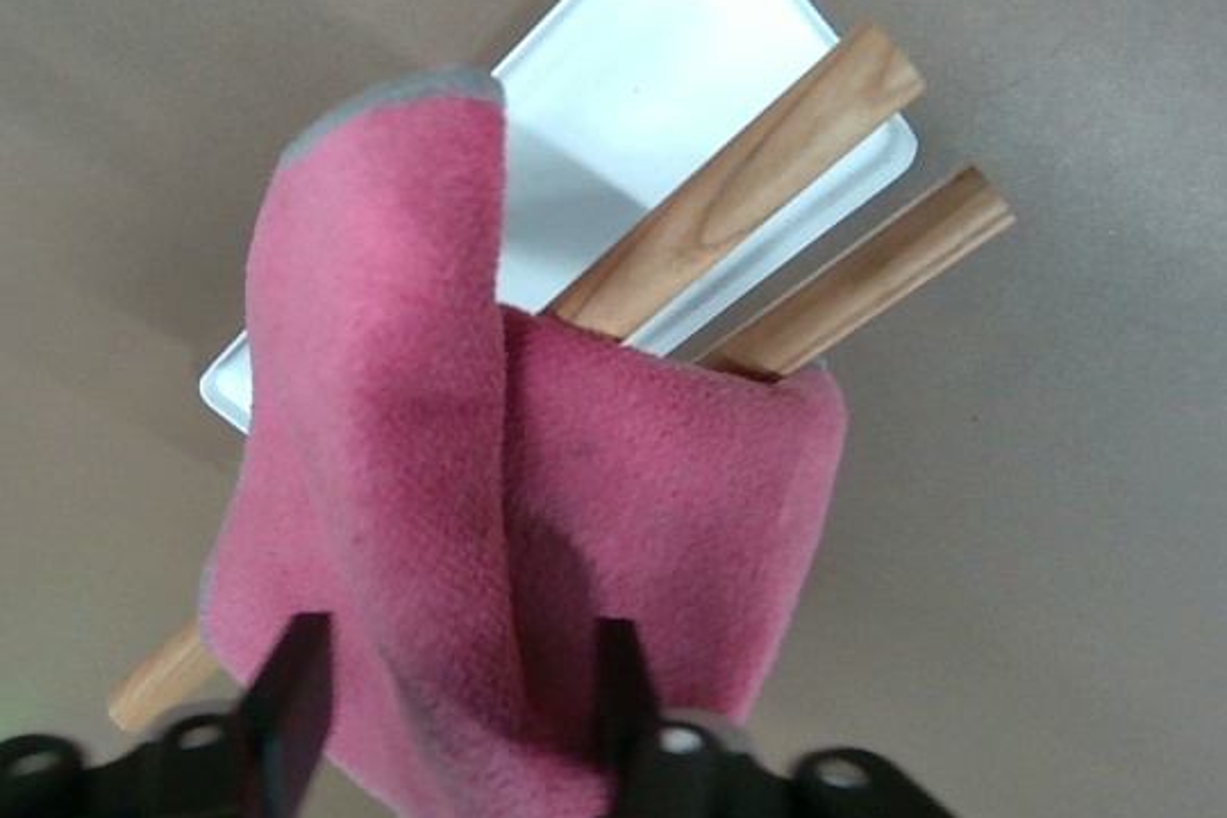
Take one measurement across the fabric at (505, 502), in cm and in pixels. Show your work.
True size ≈ 12.3 cm
Edges: (248, 275), (745, 714)
Size in pixels = √((745 − 248)² + (714 − 275)²) = 663 px
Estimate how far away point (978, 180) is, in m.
0.17
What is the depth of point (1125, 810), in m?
0.40
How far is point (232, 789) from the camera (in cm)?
10.1
